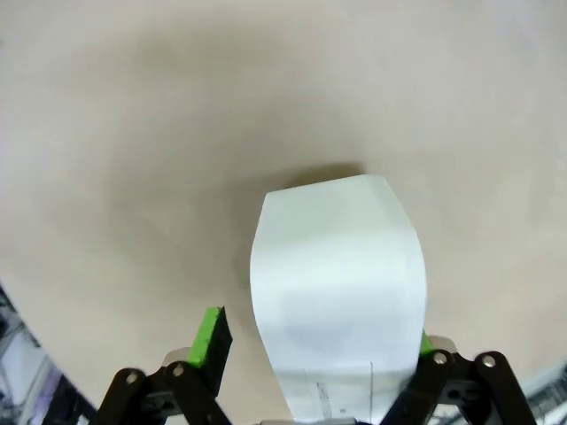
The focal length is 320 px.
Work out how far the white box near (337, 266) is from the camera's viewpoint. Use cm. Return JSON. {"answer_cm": 7.8}
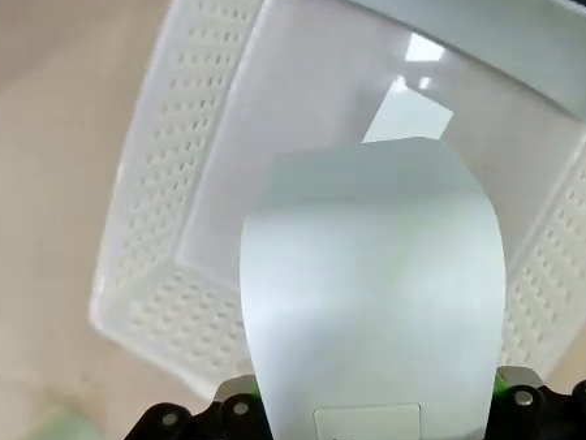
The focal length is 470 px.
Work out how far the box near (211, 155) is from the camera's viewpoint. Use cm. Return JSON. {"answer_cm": 27.2}
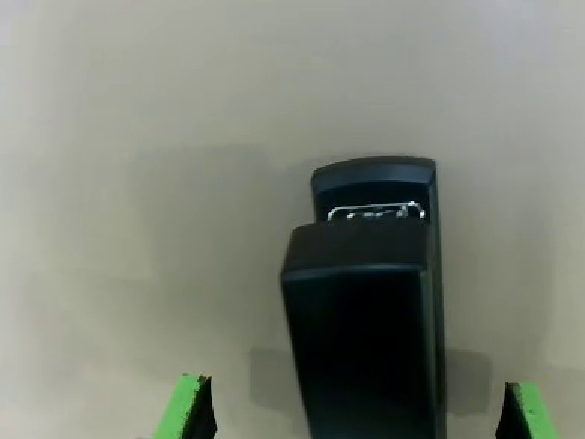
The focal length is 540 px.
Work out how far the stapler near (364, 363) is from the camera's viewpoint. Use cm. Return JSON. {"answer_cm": 10.6}
